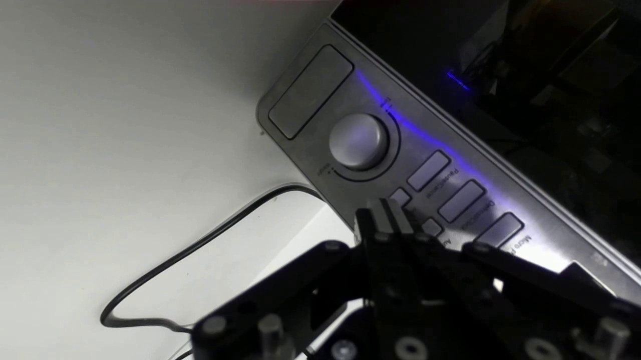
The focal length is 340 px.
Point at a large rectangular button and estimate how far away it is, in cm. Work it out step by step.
Position in the image: (328, 69)
Endpoints: (278, 127), (340, 54)
Size in the image = sqrt((340 - 278)^2 + (127 - 54)^2) = 96 px
Actual size: about 5.9 cm
Distance = focal length * actual size / size in the image = 340 * 5.9 / 96 = 20.9 cm
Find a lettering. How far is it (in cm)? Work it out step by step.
Position in the image: (446, 179)
Endpoints: (426, 197), (457, 168)
Size in the image = sqrt((457 - 426)^2 + (197 - 168)^2) = 42 px
Actual size: about 2.1 cm
Distance = focal length * actual size / size in the image = 340 * 2.1 / 42 = 17.0 cm
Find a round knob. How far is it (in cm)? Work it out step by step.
Position in the image: (359, 133)
Endpoints: (338, 162), (379, 121)
Size in the image = sqrt((379 - 338)^2 + (162 - 121)^2) = 58 px
Actual size: about 3.1 cm
Distance = focal length * actual size / size in the image = 340 * 3.1 / 58 = 18.2 cm
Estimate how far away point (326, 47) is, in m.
0.209
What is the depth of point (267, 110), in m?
0.225
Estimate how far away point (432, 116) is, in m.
0.178
